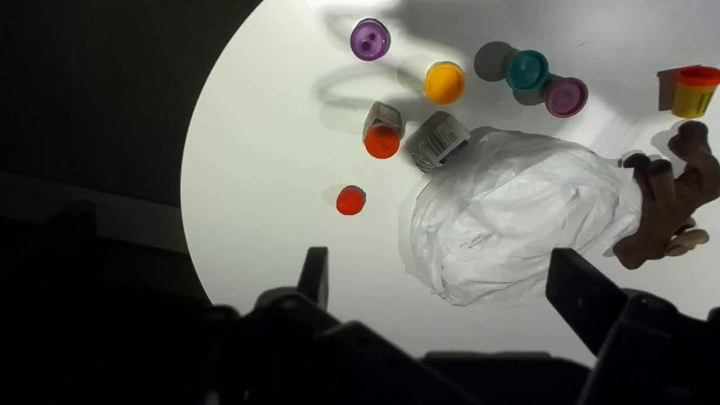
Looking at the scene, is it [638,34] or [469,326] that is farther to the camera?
[469,326]

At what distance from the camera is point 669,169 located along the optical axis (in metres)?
0.595

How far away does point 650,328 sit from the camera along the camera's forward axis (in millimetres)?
98

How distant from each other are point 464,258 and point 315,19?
0.449m

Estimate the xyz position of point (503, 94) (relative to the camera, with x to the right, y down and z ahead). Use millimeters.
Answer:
(201, -157, 586)

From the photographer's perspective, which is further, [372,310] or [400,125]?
[372,310]

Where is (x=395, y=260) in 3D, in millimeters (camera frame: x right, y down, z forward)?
(61, 98, 737)

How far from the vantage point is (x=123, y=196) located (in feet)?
5.106

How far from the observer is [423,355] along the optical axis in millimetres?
855

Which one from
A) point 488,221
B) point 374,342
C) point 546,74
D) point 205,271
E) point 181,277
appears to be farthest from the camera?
point 181,277

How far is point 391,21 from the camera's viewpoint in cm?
54.7

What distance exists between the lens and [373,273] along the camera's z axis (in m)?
0.755

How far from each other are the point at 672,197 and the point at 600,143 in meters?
0.139

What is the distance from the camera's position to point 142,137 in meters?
1.431

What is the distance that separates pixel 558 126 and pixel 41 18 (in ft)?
5.019

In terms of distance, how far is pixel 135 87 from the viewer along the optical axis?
1.350 m

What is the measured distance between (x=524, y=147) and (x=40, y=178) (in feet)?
5.602

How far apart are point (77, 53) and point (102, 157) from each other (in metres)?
0.351

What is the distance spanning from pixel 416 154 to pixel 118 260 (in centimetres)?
147.1

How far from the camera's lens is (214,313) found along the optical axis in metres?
0.107

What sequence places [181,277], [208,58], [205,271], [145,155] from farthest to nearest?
[181,277]
[145,155]
[208,58]
[205,271]

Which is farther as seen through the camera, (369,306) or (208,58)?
(208,58)

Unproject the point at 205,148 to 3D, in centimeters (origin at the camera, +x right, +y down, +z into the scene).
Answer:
(-24.6, -8.9, 65.2)
